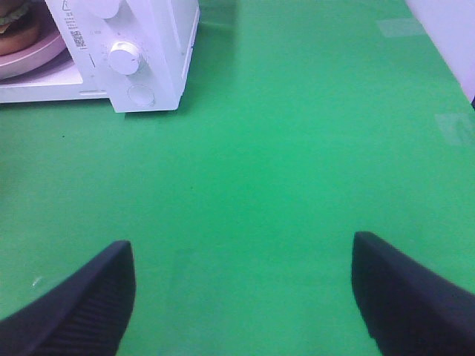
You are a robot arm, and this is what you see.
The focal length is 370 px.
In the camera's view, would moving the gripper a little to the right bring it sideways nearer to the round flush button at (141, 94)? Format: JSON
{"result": "no"}

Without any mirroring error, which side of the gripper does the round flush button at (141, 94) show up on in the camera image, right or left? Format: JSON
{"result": "left"}

